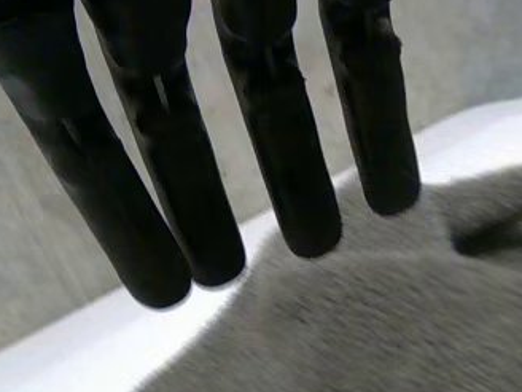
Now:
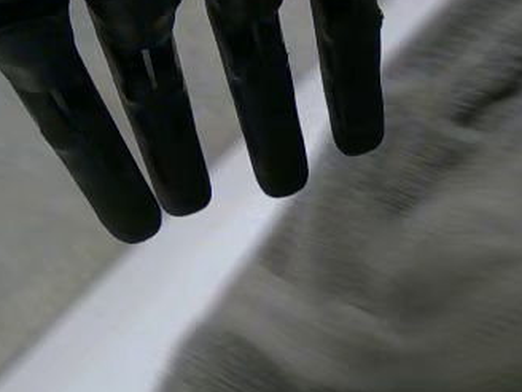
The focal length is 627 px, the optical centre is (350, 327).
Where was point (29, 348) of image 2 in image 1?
out of view
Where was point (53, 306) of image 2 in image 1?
out of view
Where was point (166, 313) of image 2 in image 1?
[43, 384]
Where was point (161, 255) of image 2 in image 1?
[69, 332]
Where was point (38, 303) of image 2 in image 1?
out of view
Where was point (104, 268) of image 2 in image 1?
[25, 326]
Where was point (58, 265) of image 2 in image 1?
out of view
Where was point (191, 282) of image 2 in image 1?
[74, 365]
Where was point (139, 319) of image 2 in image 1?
[24, 382]
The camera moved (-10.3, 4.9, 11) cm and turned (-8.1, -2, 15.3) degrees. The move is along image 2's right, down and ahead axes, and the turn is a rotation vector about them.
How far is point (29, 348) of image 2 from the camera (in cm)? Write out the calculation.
In image 1: out of view, so can't triangulate
Estimated depth ≈ 54.4 cm
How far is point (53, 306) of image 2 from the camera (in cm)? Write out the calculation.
In image 1: out of view, so can't triangulate
Estimated depth ≈ 55.3 cm
